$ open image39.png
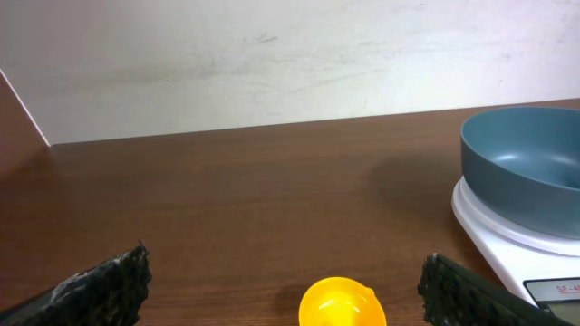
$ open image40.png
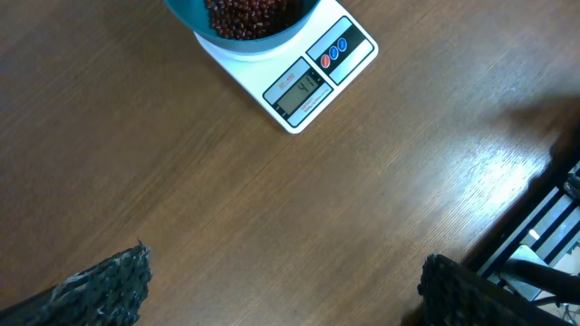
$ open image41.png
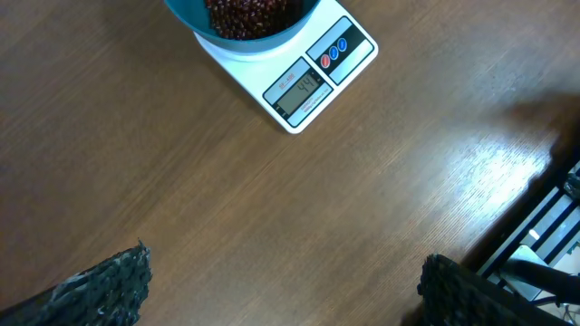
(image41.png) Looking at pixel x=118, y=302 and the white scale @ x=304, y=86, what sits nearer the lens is pixel x=118, y=302.
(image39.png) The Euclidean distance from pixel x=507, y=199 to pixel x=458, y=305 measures 0.225 meters.
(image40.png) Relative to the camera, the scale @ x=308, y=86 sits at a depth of 0.350 meters.
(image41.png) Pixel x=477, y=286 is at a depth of 0.073 meters.
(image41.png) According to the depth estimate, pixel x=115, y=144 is 0.361 meters from the camera.
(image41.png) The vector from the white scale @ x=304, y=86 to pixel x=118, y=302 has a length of 0.305 meters.
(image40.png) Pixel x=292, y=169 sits 0.361 meters from the camera.
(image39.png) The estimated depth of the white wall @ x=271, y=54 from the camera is 0.562 meters.
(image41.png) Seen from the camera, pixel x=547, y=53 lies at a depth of 0.375 meters.
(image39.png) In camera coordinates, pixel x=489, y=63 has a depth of 0.562 meters.
